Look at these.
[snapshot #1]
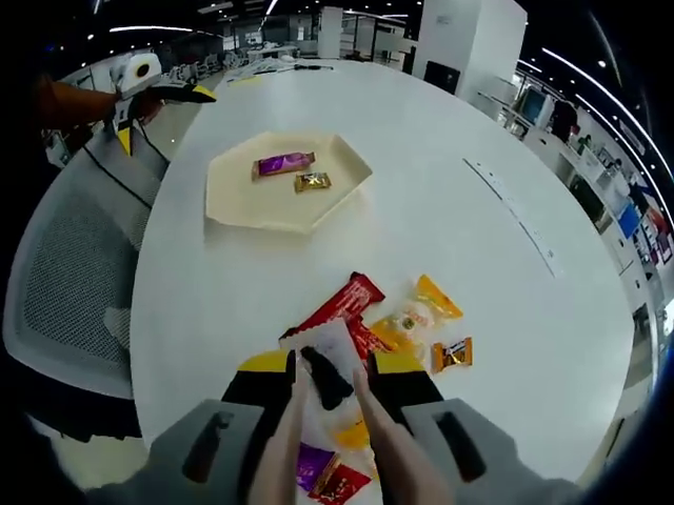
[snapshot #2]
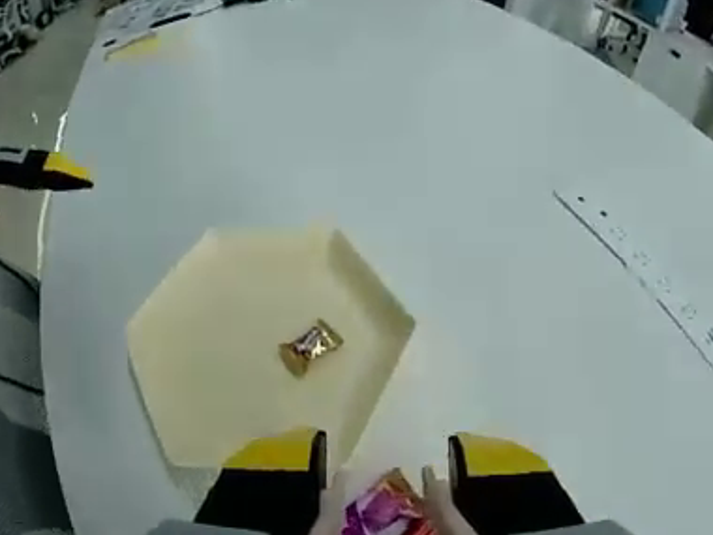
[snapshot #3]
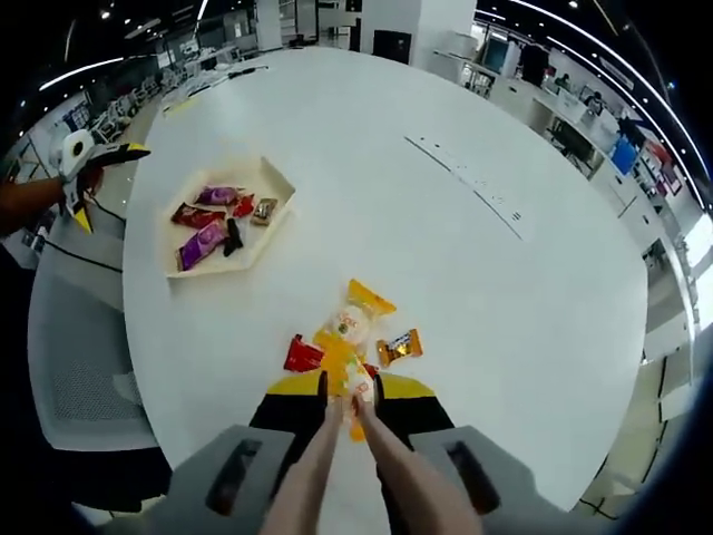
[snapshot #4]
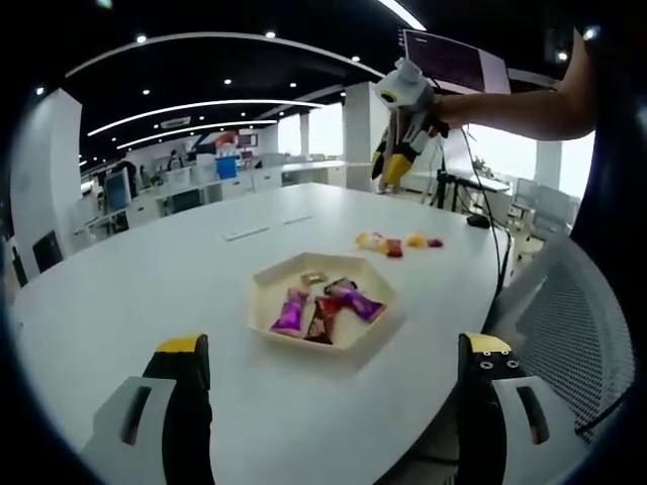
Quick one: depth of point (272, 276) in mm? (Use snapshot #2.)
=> 337
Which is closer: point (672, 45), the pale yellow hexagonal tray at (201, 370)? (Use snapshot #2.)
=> pale yellow hexagonal tray at (201, 370)
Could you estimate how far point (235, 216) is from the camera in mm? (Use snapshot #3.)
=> 282
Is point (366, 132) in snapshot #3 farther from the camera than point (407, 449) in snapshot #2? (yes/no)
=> Yes.
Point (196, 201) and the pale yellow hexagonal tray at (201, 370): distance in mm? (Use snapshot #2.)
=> 198
